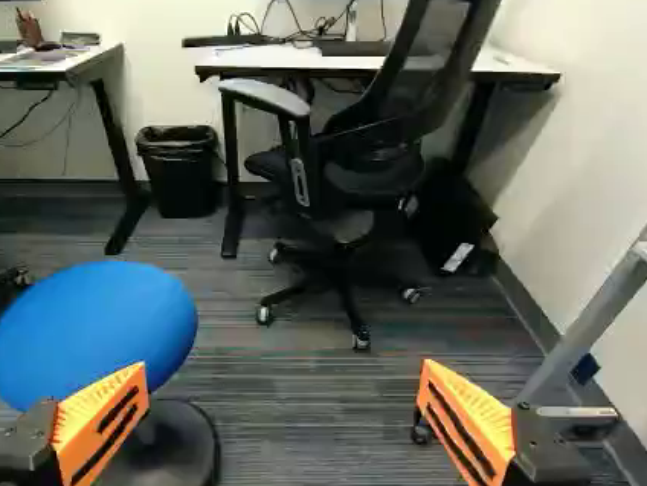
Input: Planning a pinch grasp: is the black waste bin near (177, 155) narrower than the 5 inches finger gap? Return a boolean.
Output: false
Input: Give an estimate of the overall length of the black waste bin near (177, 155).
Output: 17.6 inches
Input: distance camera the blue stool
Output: 22.0 inches
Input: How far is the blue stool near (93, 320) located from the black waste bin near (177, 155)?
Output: 53.8 inches
